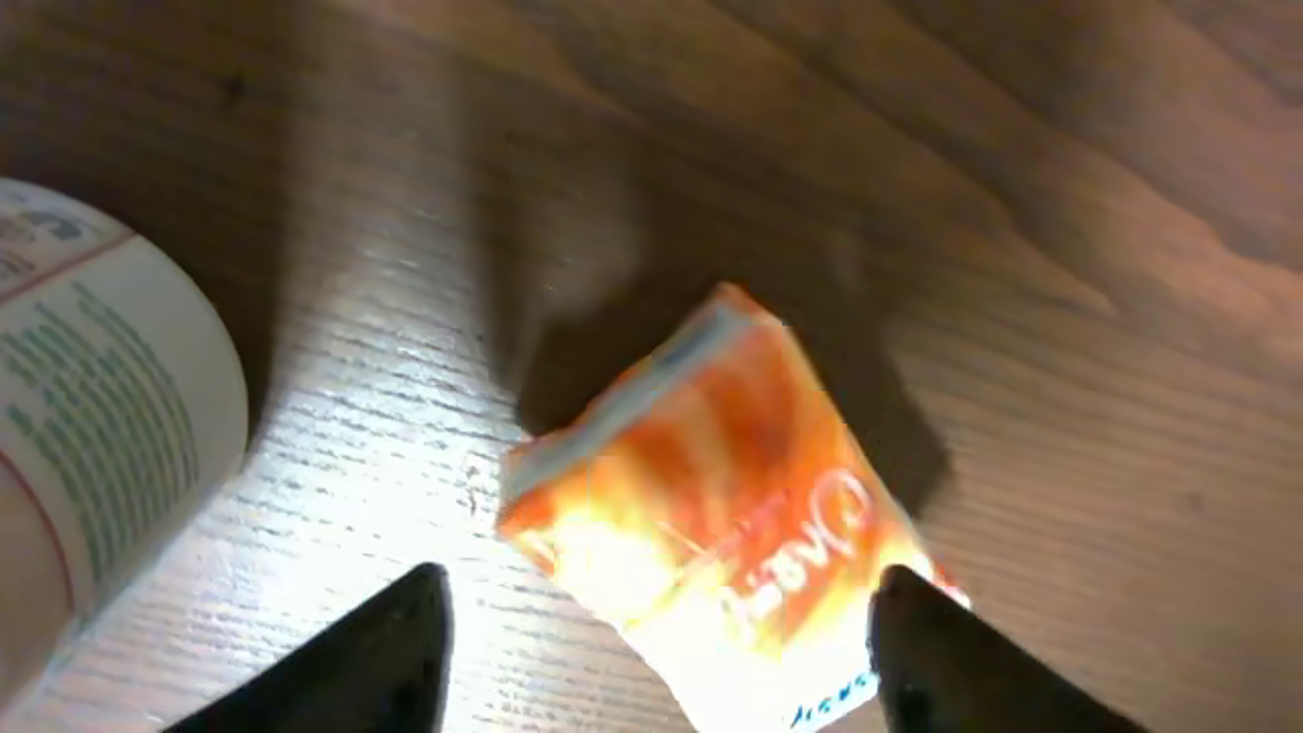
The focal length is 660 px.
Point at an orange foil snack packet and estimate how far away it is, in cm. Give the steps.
Location: (707, 516)
Edges: (619, 632), (855, 445)
Apparent size = √((855 − 619)² + (632 − 445)²) = 301 px
Physical size ≈ 4.6 cm
Distance from the camera = focal length × physical size ÷ apparent size = 660 × 4.6 ÷ 301 = 10.1 cm
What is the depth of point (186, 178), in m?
0.102
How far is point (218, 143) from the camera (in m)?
0.101
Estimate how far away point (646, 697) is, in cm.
14.6
